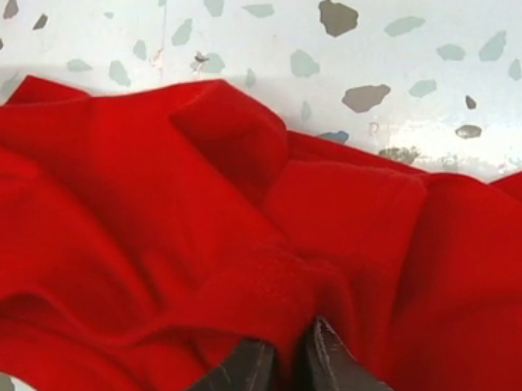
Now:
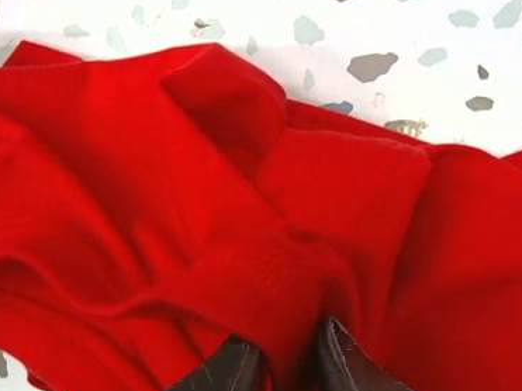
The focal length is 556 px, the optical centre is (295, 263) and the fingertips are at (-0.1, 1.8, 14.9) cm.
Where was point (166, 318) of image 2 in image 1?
[177, 342]
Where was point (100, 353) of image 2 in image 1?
[114, 379]
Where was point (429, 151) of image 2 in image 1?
[425, 179]
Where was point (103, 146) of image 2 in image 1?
[113, 181]
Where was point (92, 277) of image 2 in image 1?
[106, 307]
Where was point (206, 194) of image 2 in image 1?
[214, 226]
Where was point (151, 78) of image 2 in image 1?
[159, 113]
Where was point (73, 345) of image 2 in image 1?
[87, 371]
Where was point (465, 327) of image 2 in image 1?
[461, 346]
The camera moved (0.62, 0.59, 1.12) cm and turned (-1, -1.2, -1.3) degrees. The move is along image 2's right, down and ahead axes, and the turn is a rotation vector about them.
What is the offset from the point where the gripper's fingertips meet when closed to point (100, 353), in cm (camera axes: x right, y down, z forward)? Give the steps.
In image 1: (114, 379)
Lens distortion: small
Without the rotation = (114, 379) rotated by (1, 1.2, 1.3) degrees = (125, 364)
Disparity in x = 125 - 100 = 25 px
Pixels from centre = 125 - 295 = -170 px
Depth = (focal length · move right - pixels from centre · move ahead) / disparity = (556 · 0.62 - (-170) · 1.12) / 25 = (344.72 - (-190.4)) / 25 = 535.12 / 25 = 21.4 cm
Right of the camera = (x - centre x) · depth / focal length = (100 - 295) · 21.4 / 556 = -7.5 cm
Down from the camera = (y - centre y) · depth / focal length = (353 - 263) · 21.4 / 556 = 3.5 cm
From the fingertips = (right, down, depth) - fingertips = (-7.5, 3.5, 21.4) - (-0.1, 1.8, 14.9) = (-7.4, 1.7, 6.5) cm
Would closing now pinch that exact spot? no
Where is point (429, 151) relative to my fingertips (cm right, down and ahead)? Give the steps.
In image 1: (425, 179)
Lens distortion: small
Without the rotation = (425, 179) rotated by (1, 1.2, 1.3) degrees = (440, 172)
Disparity in y = 172 - 151 = 21 px
Pixels from centre = 172 - 263 = -91 px
Depth = (focal length · move down - pixels from centre · move ahead) / disparity = (556 · 0.59 - (-91) · 1.12) / 21 = (328.04 - (-101.92)) / 21 = 429.96 / 21 = 20.5 cm
Right of the camera = (x - centre x) · depth / focal length = (429 - 295) · 20.5 / 556 = 4.9 cm
Down from the camera = (y - centre y) · depth / focal length = (151 - 263) · 20.5 / 556 = -4.1 cm
From the fingertips = (right, down, depth) - fingertips = (4.9, -4.1, 20.5) - (-0.1, 1.8, 14.9) = (5.0, -5.9, 5.6) cm
Would closing now pinch that exact spot? no
